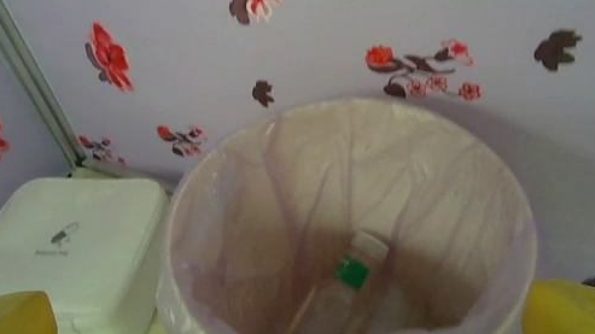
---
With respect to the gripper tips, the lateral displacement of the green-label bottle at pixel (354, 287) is 7.8 cm to the right.
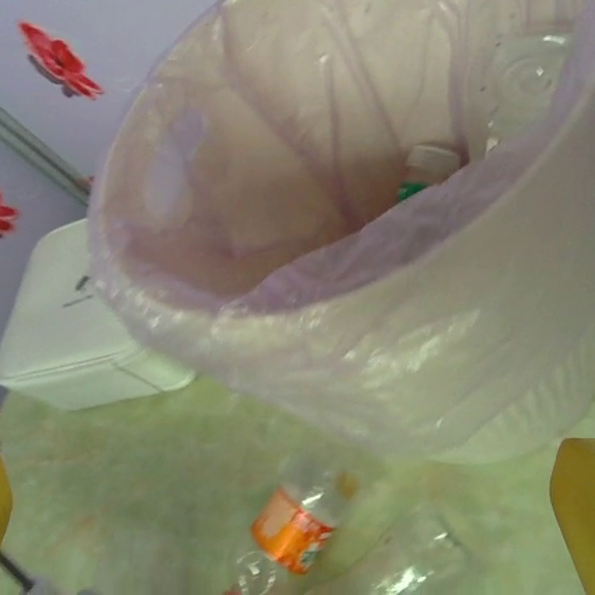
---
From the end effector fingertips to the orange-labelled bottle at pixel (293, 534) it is 34.7 cm.
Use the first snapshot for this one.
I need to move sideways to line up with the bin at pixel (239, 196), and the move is 3.8 cm to the left.
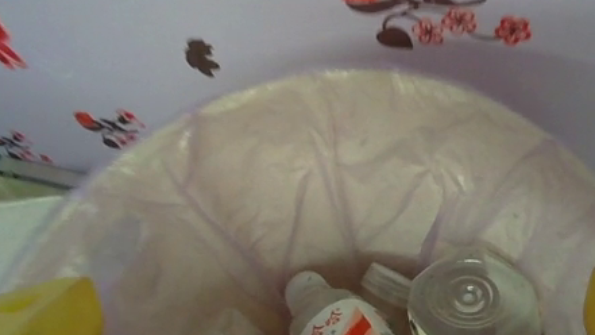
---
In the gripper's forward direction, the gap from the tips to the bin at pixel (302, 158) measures 20.4 cm.
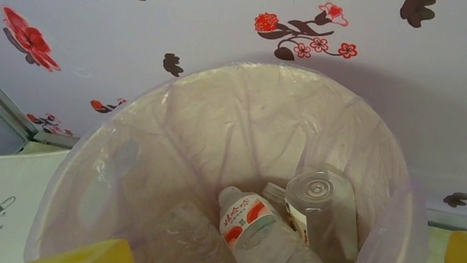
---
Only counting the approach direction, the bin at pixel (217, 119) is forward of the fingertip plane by 26.8 cm.
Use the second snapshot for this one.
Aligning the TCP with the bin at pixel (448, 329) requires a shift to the right.
